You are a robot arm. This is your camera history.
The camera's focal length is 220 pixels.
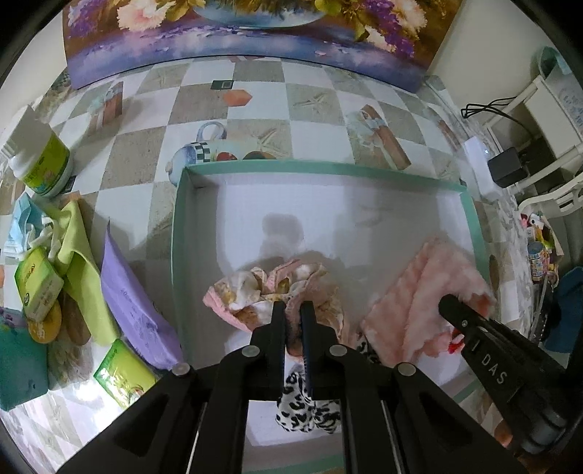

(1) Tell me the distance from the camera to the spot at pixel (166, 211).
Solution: 15.5 centimetres from the camera.
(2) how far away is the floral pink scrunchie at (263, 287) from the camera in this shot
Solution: The depth is 13.3 centimetres.
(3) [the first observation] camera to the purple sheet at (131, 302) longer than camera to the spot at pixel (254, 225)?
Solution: no
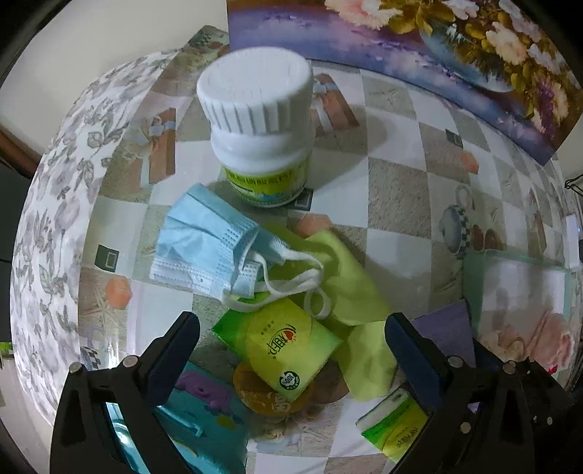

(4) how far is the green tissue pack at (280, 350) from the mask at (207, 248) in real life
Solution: Roughly 7.1 centimetres.
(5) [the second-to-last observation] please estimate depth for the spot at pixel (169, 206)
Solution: The depth is 15.7 centimetres.
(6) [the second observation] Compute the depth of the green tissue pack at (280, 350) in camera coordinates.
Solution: 11.2 centimetres.
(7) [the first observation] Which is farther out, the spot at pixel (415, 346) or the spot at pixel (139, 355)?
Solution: The spot at pixel (415, 346) is the more distant one.
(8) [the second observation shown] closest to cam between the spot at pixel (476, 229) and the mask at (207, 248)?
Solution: Going with the mask at (207, 248).
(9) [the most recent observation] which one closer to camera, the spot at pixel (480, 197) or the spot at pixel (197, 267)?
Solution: The spot at pixel (197, 267).
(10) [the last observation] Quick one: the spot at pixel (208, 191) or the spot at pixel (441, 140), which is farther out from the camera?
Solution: The spot at pixel (441, 140) is the more distant one.
